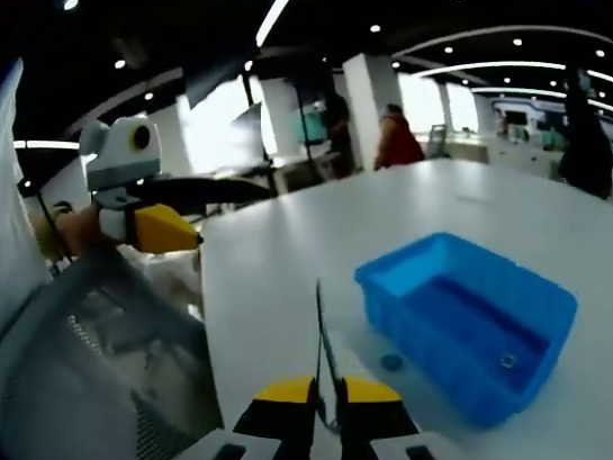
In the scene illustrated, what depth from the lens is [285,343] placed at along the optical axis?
0.21 m

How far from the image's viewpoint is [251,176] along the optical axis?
82.9cm

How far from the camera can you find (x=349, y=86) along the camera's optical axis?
12.302ft

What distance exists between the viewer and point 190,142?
3609 millimetres

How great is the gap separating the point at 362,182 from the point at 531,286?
66.7cm

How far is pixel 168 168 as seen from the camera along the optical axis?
141.54 inches

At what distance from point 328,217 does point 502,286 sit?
384mm

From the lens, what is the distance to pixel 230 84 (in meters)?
3.54

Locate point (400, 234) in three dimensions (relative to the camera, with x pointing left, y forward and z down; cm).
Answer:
(-15.5, 37.2, 0.5)

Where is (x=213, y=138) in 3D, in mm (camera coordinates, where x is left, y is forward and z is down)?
(1625, 3714, -1605)

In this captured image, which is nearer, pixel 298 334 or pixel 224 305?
pixel 298 334

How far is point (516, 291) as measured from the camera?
14.4 cm

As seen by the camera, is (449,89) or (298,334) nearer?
(298,334)

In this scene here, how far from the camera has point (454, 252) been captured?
8.42 inches

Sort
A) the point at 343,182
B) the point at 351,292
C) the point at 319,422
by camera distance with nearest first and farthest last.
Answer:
the point at 319,422
the point at 351,292
the point at 343,182

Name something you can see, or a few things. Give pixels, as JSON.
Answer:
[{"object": "tweezers", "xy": [324, 336]}]

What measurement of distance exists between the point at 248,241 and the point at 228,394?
1.155ft

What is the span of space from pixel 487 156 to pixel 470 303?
9.606 feet
